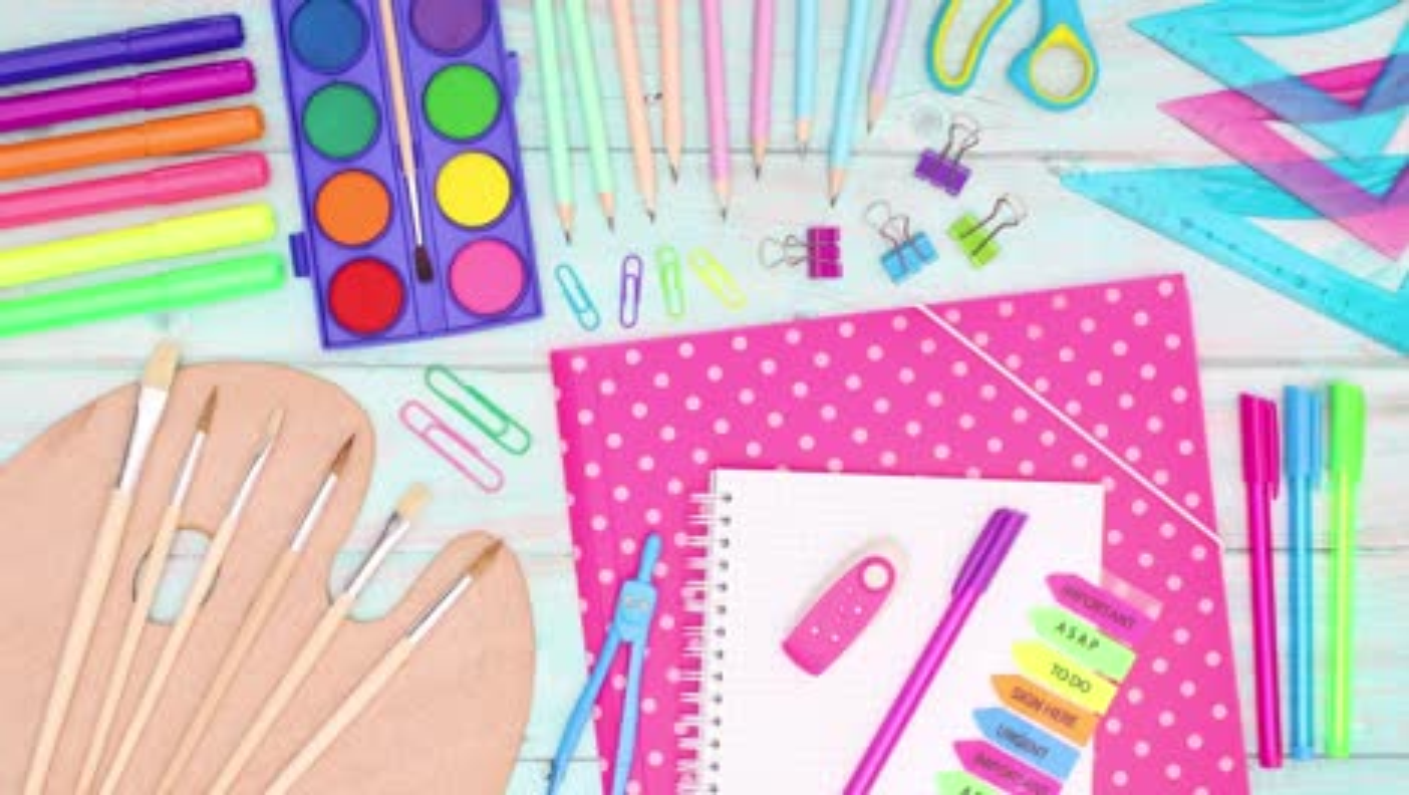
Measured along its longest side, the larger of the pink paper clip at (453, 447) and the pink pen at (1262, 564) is the pink pen.
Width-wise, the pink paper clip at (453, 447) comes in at 1.0 centimetres.
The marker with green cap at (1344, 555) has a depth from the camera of 100.9 centimetres.
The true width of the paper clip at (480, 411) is 1.2 centimetres.
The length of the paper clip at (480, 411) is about 5.0 centimetres.
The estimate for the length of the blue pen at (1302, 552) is 14.4 centimetres.
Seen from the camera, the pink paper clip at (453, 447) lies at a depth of 99.3 centimetres.
